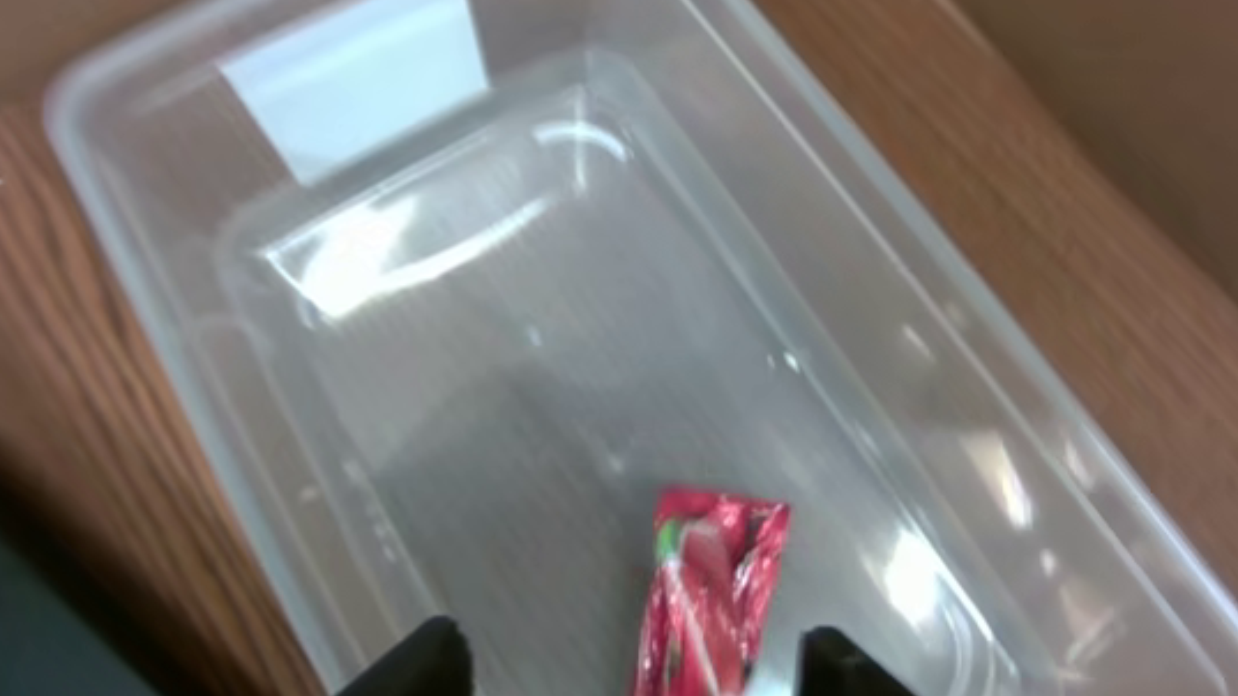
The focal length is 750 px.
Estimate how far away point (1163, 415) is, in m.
0.31
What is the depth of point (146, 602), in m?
0.27
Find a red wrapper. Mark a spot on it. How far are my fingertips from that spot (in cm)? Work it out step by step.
Where the fingertips would meet: pixel (631, 658), depth ≈ 9.5 cm
Red wrapper: pixel (718, 531), depth ≈ 26.0 cm
Ahead = object depth − fingertip depth = 26.0 − 9.5 = 16.5 cm
Right of the fingertips ≈ 2.8 cm
Down from the fingertips ≈ 1.4 cm
Straight-line distance = √(ahead² + right² + down²) = √(16.5² + 2.8² + 1.4²) = 16.8 cm
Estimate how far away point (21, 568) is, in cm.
26.5
